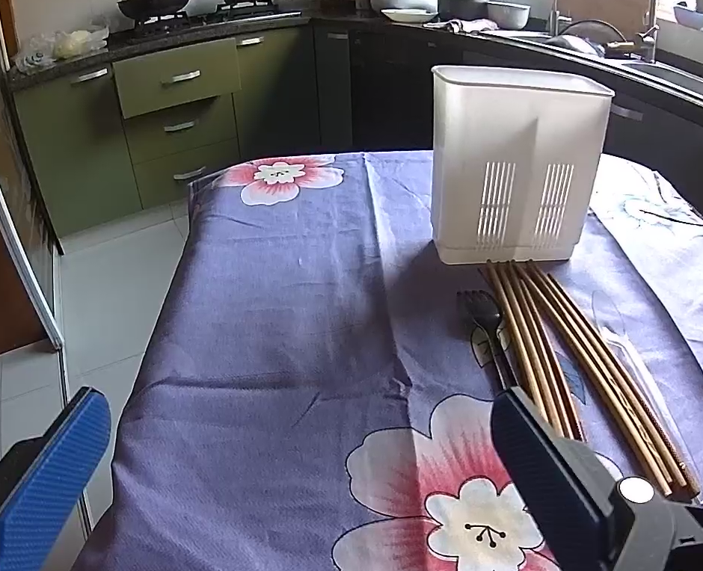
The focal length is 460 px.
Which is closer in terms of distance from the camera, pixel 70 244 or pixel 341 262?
pixel 341 262

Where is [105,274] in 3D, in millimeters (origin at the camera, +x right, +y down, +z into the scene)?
(-935, -35, 1583)

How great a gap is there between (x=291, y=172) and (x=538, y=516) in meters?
0.519

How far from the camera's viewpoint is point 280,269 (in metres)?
0.388

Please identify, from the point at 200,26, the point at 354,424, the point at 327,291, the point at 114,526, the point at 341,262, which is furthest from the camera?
the point at 200,26

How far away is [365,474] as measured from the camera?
237mm

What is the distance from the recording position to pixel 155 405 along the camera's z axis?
0.270m

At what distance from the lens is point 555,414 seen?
257mm

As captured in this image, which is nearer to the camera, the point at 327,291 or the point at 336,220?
the point at 327,291

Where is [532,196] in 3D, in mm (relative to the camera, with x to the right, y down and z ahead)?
(148, -70, 349)

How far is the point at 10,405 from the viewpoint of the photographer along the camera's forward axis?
1.065 meters

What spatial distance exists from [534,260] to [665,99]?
675 millimetres

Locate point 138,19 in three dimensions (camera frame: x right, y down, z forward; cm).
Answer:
(-88.2, -113.8, 157.1)

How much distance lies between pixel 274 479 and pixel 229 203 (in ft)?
1.093

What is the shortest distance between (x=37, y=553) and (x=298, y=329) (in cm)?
26.8

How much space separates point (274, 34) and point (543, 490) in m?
1.946

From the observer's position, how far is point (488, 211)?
1.170ft

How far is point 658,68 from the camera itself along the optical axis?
997 mm

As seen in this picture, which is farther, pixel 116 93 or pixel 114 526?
pixel 116 93

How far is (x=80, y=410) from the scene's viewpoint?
0.091 metres

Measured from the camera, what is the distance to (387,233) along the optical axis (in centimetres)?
43.0

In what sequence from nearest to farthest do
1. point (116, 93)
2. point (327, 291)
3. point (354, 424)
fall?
point (354, 424) → point (327, 291) → point (116, 93)

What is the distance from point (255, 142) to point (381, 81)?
2.202 feet
